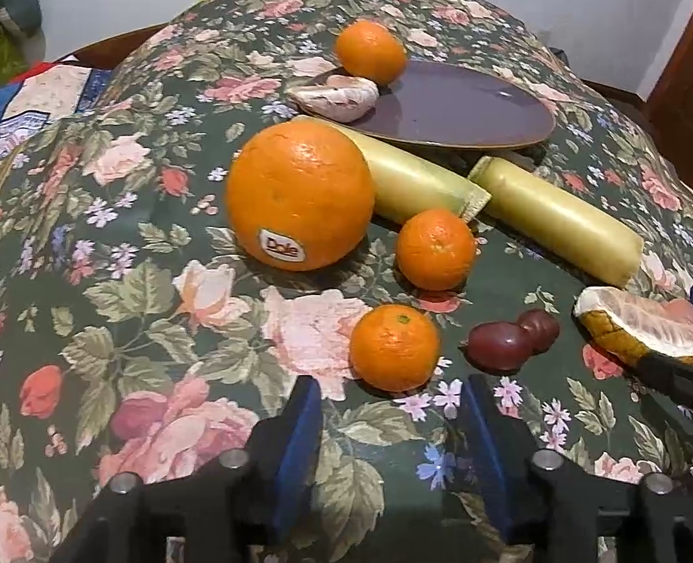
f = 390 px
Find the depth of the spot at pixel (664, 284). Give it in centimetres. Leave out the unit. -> 18.8
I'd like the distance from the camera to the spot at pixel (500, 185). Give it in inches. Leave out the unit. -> 7.7
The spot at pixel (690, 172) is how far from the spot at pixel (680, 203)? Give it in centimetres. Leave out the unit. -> 185.9
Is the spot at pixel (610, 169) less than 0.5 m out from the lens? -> yes
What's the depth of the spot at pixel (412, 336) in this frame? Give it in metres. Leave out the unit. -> 0.133
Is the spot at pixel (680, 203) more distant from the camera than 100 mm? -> yes
